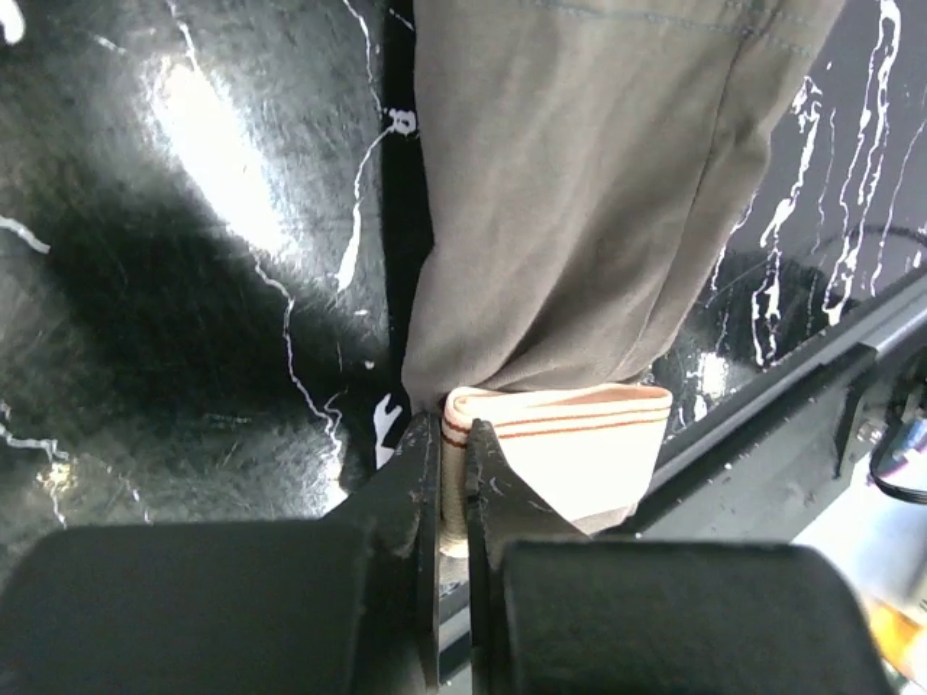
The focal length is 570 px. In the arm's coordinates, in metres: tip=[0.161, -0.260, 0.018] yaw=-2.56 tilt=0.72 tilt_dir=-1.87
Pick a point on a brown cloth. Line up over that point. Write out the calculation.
Brown cloth: pixel (597, 131)
Going straight down, the gripper lands at: (458, 426)
Error right in the image ≈ 0.046 m
Error up in the image ≈ 0.072 m
Image right, in the arm's axes = (cos(yaw), sin(yaw)) = (cos(-2.56), sin(-2.56)) = (-0.836, -0.549)
Image up, in the arm's axes = (-sin(yaw), cos(yaw)) = (0.549, -0.836)
Move = error right × image right + error up × image up = 0.046 × (-0.836, -0.549) + 0.072 × (0.549, -0.836) = (0.001, -0.085) m
Goal = tip + move = (0.161, -0.260) + (0.001, -0.085) = (0.162, -0.345) m
Distance to move = √(0.001² + (-0.085)²) = 0.085 m
Lined up already (within 0.02 m)? 0.085 ≥ 0.02, so no
